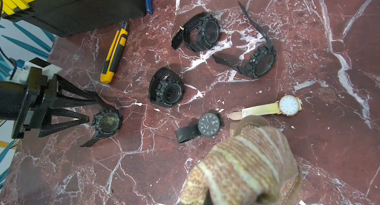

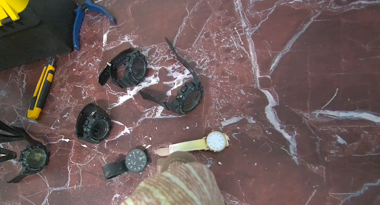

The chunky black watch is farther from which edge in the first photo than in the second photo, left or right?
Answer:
left
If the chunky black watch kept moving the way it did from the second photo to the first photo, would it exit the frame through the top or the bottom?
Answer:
the top
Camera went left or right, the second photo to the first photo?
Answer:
left
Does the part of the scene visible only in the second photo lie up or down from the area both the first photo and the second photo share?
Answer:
up
